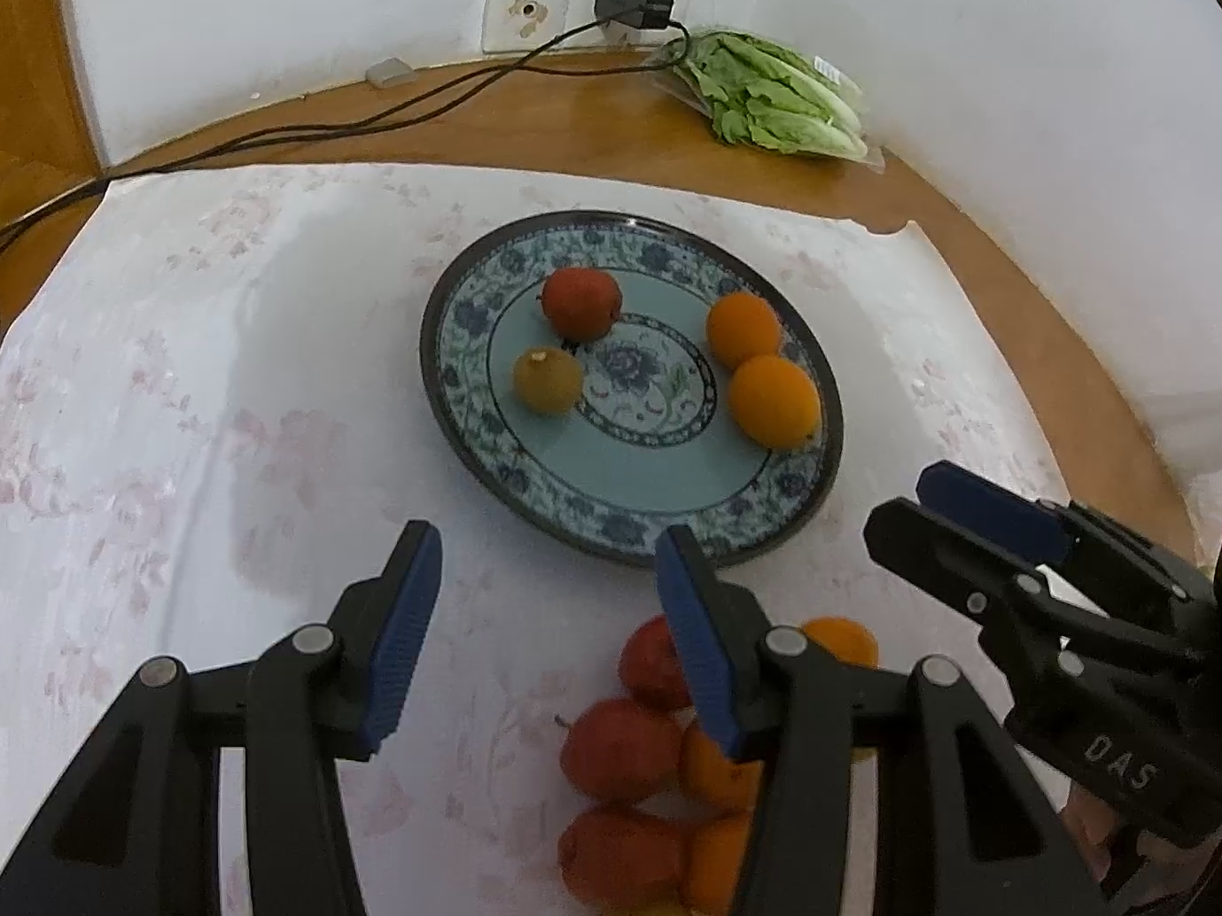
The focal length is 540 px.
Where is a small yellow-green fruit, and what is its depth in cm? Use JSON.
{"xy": [545, 372], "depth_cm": 18.8}
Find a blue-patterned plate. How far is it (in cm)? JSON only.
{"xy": [653, 453], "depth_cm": 19.9}
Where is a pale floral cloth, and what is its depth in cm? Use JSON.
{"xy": [200, 440], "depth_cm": 17.1}
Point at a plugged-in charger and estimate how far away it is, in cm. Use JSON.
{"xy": [623, 0], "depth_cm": 40.2}
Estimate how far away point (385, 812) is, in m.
0.116
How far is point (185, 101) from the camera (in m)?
0.285
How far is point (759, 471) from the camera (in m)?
0.200
